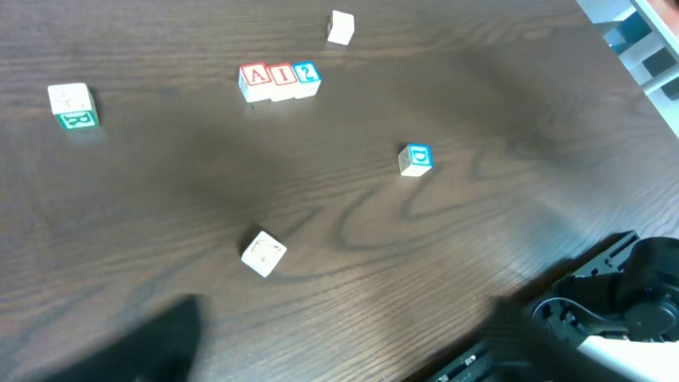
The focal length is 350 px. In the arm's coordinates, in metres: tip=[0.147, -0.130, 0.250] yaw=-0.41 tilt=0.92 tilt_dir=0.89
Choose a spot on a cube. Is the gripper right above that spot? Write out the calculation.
Cube: at (257, 77)
Spot straight below the gripper: (244, 333)
Offset right in the image ≈ -0.023 m (measured parallel to the ground, though from here the point appears right of the landing spot)
Offset up in the image ≈ 0.269 m
Image right, in the arm's axes = (cos(yaw), sin(yaw)) = (cos(-0.41), sin(-0.41)) = (0.917, -0.399)
Image up, in the arm's axes = (-sin(yaw), cos(yaw)) = (0.399, 0.917)
Move = offset right · image right + offset up · image up = -0.023 · (0.917, -0.399) + 0.269 · (0.399, 0.917) = (0.086, 0.256) m
Target = tip + move = (0.147, -0.130) + (0.086, 0.256) = (0.233, 0.126) m
Distance to move = √(0.086² + 0.256²) = 0.270 m
Lined up (within 0.02 m)? 0.270 ≥ 0.02, so no
